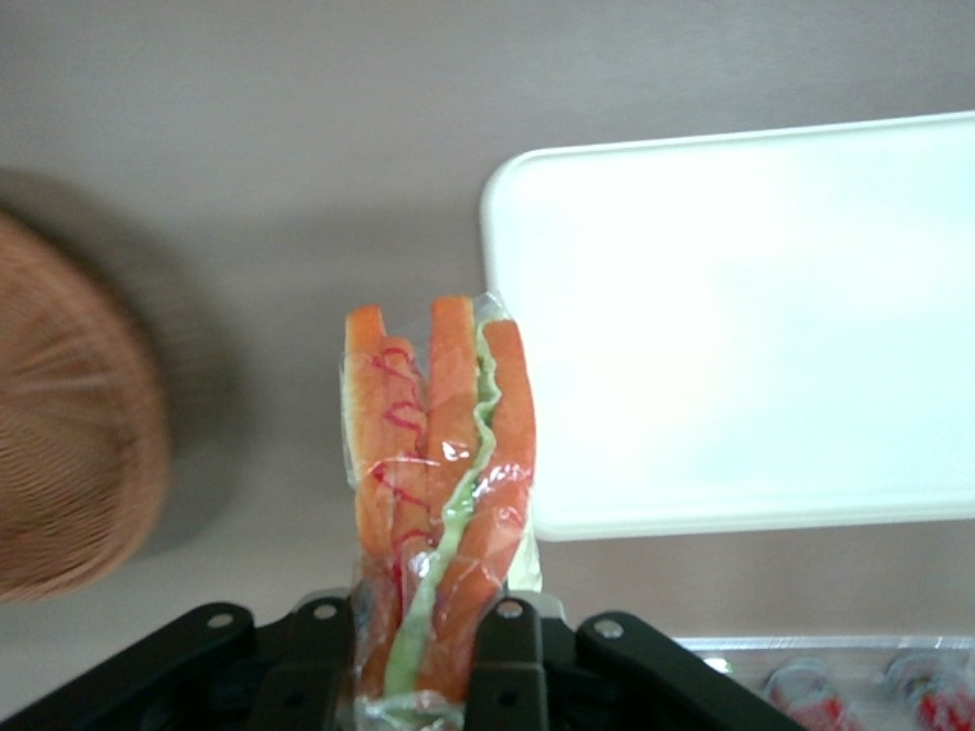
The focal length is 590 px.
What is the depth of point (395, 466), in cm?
13.9
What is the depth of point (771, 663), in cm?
48.2
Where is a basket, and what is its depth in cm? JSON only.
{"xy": [83, 404], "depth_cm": 39.6}
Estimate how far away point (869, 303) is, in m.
0.367
